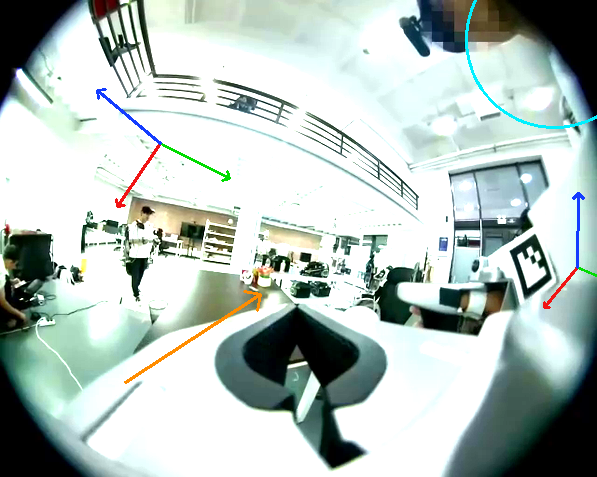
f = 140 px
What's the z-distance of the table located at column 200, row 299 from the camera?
~70cm
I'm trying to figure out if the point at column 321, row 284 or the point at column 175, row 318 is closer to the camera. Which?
the point at column 175, row 318
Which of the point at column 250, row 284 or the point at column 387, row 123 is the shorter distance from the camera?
the point at column 250, row 284
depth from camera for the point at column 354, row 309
~81cm
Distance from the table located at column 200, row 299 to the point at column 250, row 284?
~51cm
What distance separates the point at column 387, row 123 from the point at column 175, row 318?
~535cm
